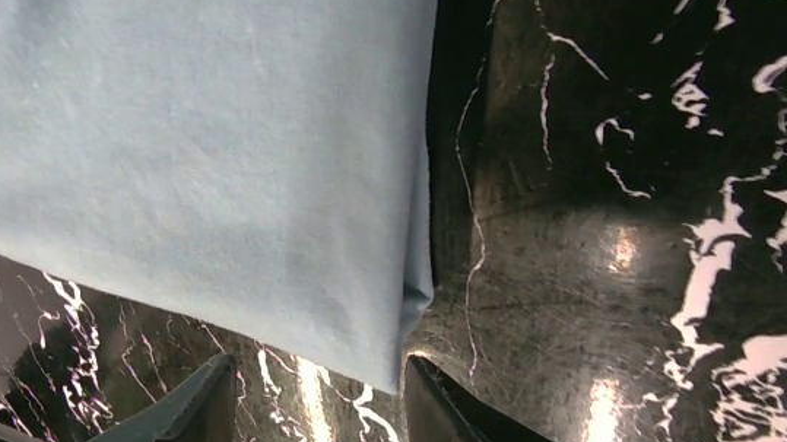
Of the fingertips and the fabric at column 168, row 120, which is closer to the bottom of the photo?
the fingertips
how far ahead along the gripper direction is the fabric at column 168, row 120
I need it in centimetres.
7.5 centimetres
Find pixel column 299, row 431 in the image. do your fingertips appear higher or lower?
higher
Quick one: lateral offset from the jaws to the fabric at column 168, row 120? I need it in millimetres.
left: 47 millimetres
